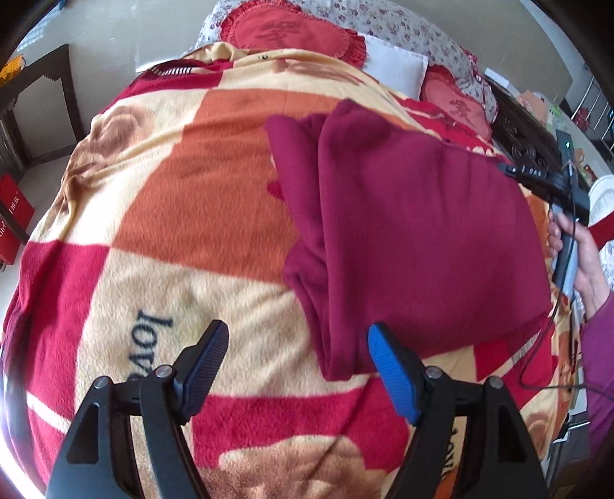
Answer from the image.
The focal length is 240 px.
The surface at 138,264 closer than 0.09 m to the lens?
No
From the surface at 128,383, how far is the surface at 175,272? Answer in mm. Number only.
89
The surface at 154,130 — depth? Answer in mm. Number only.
199
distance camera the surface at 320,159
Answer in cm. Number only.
16.0
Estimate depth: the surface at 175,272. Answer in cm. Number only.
14.3
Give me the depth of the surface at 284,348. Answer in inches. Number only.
5.8
